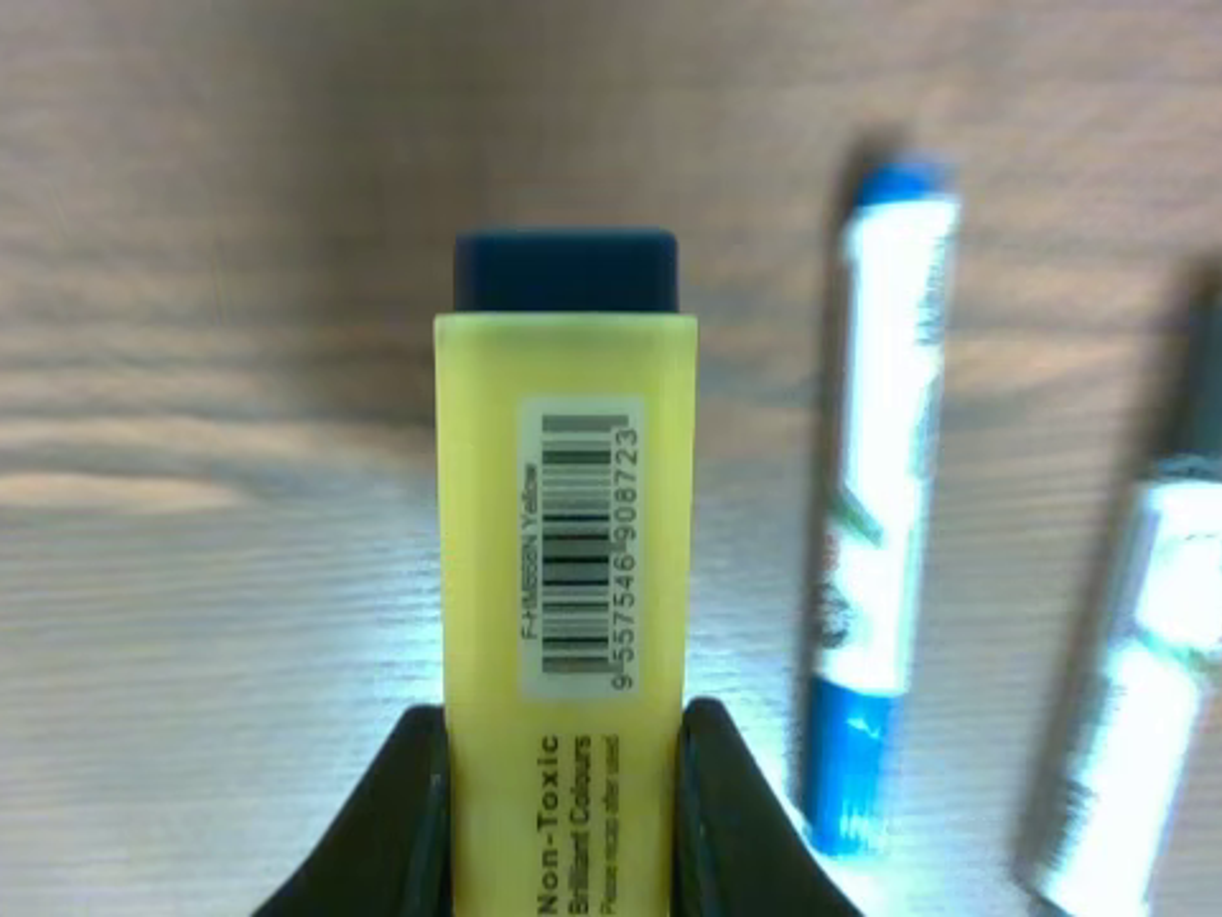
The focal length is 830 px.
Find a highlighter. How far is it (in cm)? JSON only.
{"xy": [563, 334], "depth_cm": 7.7}
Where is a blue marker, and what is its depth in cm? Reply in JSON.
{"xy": [907, 207], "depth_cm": 15.2}
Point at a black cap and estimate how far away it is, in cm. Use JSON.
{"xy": [528, 268], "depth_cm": 7.9}
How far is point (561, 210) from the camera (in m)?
0.166
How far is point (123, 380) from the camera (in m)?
0.170
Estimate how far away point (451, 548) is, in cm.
8.2
